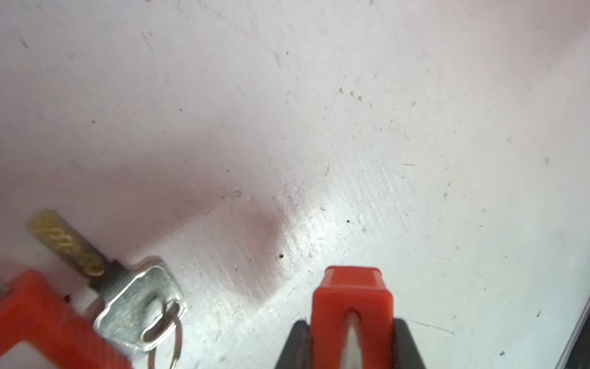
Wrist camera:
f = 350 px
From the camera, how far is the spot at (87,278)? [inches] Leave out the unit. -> 4.7
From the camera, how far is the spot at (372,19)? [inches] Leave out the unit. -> 6.1
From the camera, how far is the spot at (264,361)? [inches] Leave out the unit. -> 6.1
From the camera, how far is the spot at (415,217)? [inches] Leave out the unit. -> 7.5
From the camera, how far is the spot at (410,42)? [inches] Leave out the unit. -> 6.7
